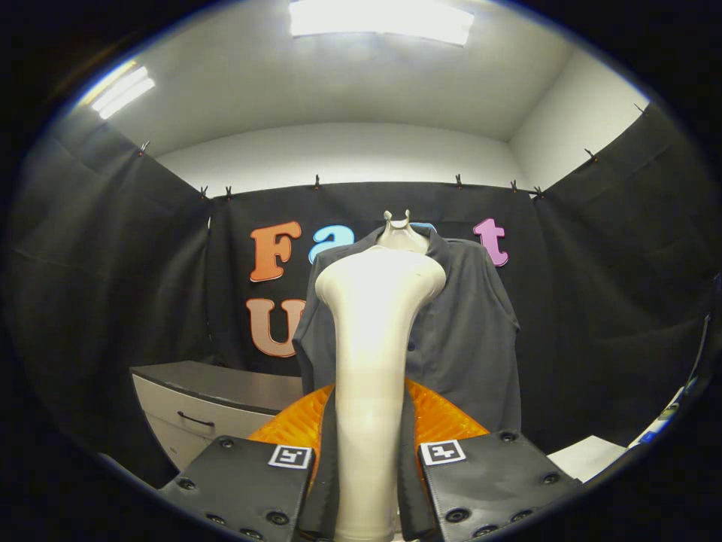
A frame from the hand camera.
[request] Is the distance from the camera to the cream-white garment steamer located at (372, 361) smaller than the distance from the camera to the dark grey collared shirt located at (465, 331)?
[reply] yes
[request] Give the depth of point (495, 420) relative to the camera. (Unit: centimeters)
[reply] 34.6 centimeters
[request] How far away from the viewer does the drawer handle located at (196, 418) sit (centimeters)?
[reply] 37.4 centimeters
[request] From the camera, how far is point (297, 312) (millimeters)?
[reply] 1095 millimeters
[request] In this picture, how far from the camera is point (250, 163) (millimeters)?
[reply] 1866 millimeters
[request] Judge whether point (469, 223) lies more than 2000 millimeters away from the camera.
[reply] no
